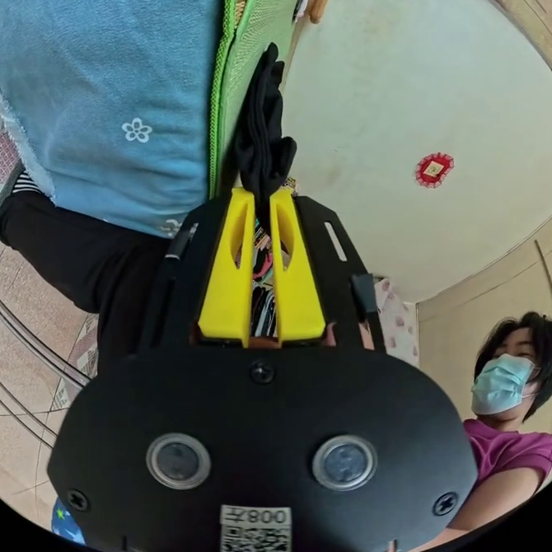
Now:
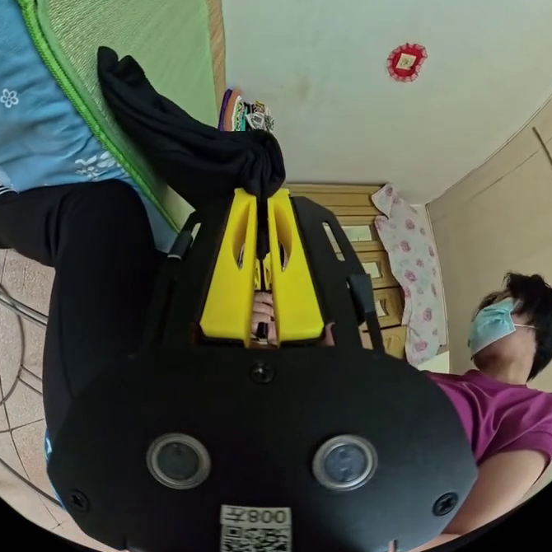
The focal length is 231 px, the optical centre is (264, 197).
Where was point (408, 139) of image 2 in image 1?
[416, 240]
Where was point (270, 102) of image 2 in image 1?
[301, 178]
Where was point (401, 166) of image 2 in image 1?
[404, 264]
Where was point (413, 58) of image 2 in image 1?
[440, 167]
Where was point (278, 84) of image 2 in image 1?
[313, 163]
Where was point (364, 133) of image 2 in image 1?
[378, 226]
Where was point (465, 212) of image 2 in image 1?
[455, 316]
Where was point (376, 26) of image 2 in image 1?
[416, 133]
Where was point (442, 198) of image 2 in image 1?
[435, 299]
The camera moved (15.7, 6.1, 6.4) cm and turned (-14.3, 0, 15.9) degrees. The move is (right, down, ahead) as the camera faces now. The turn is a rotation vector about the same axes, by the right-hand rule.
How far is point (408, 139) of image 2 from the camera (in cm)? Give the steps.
In image 1: (416, 240)
Lens distortion: too large to triangulate
Depth by eye ≈ 229.8 cm
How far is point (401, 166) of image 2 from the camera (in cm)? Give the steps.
In image 1: (404, 264)
Lens distortion: too large to triangulate
Depth by eye ≈ 271.3 cm
